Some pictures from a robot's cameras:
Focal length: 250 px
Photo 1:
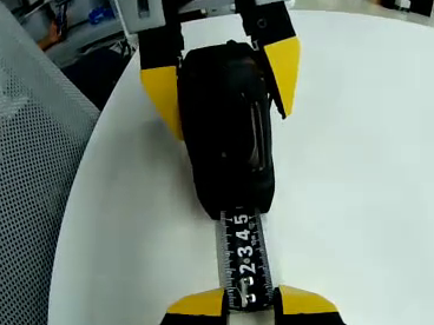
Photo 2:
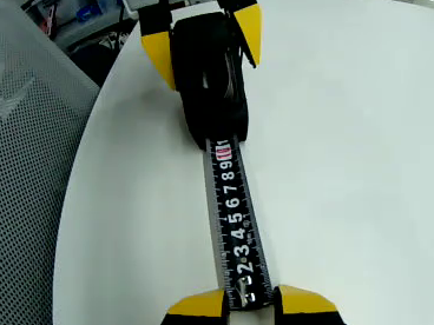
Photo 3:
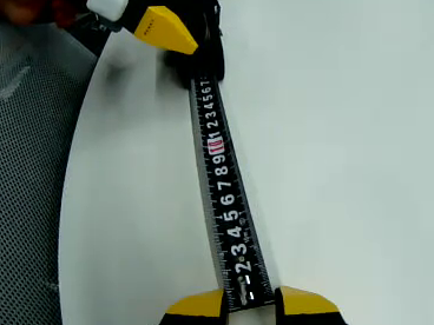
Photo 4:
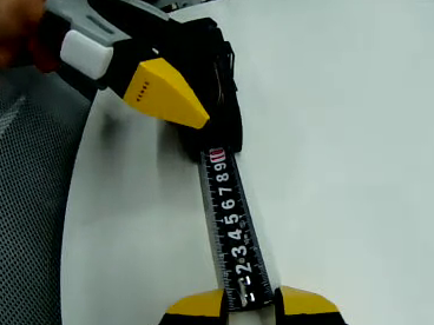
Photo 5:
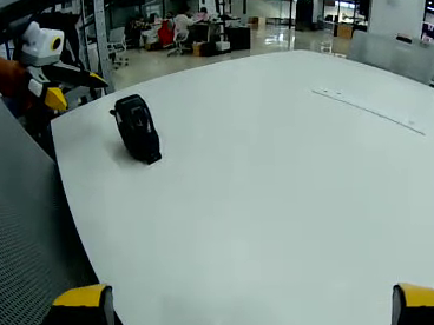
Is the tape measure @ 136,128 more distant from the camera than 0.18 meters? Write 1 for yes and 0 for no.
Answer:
1
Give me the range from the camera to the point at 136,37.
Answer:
About 5.675 meters.
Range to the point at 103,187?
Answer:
About 0.324 meters.
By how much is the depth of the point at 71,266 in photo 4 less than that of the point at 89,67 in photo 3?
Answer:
0.153 meters.
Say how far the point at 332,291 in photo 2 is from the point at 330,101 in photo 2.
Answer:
About 0.162 meters.
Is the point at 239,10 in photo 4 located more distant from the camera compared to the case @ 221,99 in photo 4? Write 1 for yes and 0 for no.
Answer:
1
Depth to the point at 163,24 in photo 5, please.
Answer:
About 4.861 meters.
